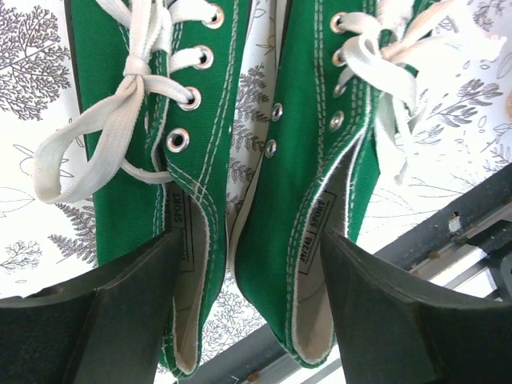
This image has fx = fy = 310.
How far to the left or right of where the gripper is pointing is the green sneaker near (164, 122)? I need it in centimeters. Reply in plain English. The sideways correction needed to align the end effector with the green sneaker near (164, 122) is 3.1 centimeters to the left.
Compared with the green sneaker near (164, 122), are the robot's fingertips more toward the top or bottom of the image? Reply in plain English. The robot's fingertips are closer to the bottom edge than the green sneaker near (164, 122).
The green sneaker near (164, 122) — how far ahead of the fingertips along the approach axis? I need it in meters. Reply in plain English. In the gripper's forward direction, the gap from the tips to the green sneaker near (164, 122) measures 0.013 meters.
